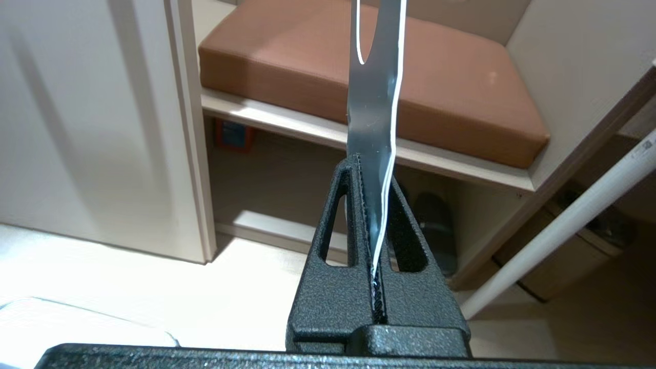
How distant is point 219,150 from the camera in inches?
41.03

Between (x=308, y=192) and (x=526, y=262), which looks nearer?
(x=526, y=262)

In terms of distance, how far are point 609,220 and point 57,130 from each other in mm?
1192

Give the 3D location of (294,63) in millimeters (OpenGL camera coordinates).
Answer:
(-65, 226, -619)

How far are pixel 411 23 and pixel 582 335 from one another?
999mm

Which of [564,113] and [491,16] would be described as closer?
[564,113]

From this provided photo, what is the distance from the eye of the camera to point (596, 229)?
0.797 meters

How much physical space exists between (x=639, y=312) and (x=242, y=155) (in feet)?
4.394

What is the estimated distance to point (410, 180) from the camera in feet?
3.579

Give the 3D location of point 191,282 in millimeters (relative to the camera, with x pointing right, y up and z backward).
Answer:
(-346, -246, -831)

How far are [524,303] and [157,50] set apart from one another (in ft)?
3.582

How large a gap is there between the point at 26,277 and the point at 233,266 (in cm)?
46.2

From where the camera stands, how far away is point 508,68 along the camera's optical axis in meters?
0.797

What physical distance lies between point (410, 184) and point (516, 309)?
18.49 inches

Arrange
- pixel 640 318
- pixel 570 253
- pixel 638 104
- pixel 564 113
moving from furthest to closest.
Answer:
pixel 640 318, pixel 570 253, pixel 564 113, pixel 638 104

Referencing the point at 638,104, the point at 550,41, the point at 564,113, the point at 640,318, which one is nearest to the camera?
the point at 638,104

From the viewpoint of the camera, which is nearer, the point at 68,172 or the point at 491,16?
the point at 68,172

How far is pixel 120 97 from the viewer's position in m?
0.519

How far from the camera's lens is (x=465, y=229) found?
89.4cm

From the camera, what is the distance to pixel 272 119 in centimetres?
64.6

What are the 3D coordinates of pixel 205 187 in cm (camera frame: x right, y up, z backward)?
(-25.8, -0.5, -69.1)

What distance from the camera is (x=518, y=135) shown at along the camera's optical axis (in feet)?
2.065

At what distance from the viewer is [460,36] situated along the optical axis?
0.891m
